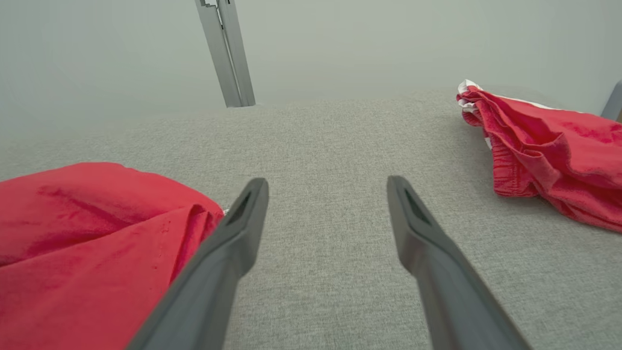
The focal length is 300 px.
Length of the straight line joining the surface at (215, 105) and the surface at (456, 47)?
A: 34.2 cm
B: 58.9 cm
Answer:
B
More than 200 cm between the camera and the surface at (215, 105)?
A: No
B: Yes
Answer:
A
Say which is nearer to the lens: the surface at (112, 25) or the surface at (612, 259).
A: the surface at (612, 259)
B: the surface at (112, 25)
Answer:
A
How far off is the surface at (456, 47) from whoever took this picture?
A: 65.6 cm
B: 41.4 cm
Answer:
A
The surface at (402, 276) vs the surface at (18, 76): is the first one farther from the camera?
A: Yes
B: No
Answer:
B
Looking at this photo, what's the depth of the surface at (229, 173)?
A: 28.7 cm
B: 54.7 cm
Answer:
A
